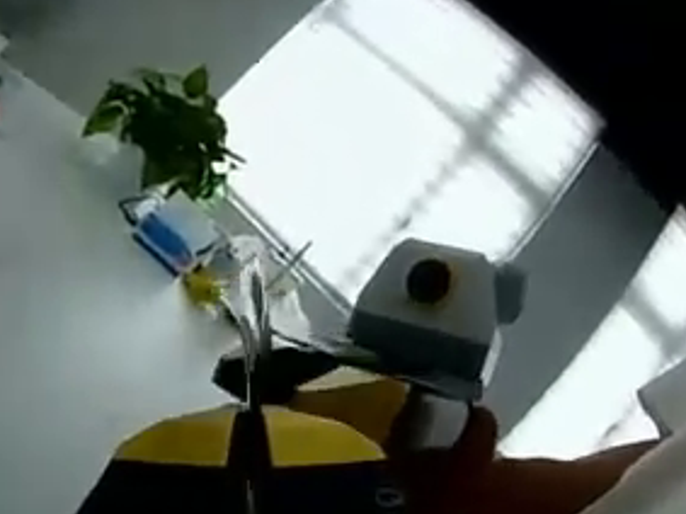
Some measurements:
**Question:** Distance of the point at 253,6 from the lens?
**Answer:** 2.65 metres

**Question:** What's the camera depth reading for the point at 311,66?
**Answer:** 2.69 metres

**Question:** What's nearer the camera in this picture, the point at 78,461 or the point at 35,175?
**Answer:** the point at 78,461

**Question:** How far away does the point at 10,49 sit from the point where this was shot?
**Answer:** 2.51 metres

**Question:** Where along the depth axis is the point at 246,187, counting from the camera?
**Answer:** 2.64 metres

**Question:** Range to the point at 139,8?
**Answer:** 2.59 metres

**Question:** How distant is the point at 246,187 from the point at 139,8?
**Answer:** 1.29 metres

